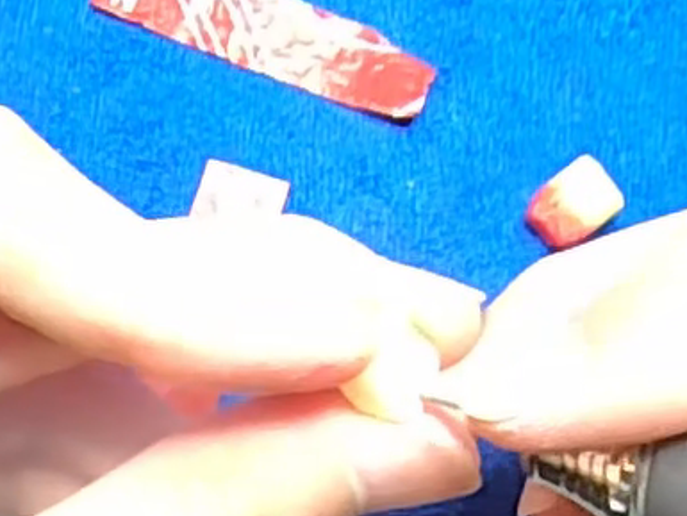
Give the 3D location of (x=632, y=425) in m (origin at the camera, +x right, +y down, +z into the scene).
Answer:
(0.025, 0.015, 0.103)

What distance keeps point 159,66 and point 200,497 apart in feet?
0.296

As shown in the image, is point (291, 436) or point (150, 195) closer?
point (291, 436)

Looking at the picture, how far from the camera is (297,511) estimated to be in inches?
5.11

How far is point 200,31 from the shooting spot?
0.195 m

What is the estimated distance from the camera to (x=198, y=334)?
0.118m

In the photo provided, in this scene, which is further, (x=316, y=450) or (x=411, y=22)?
(x=411, y=22)

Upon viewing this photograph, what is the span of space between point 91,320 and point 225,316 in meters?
0.015

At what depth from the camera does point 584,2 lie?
0.202 m

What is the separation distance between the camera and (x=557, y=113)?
0.646 ft

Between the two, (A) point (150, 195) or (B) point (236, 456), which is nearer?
(B) point (236, 456)

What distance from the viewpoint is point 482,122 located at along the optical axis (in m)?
0.195

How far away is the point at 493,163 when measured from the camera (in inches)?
7.64

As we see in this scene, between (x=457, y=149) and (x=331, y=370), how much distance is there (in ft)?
0.272

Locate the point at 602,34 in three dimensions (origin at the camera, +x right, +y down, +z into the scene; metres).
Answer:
(0.043, -0.038, 0.201)

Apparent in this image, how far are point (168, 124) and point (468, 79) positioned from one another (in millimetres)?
51

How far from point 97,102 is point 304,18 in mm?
38

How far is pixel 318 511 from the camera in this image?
5.14 inches

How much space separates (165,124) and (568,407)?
0.107 meters

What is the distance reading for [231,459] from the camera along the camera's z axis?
0.424 ft

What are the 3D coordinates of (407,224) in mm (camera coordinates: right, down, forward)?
(10, -6, 191)
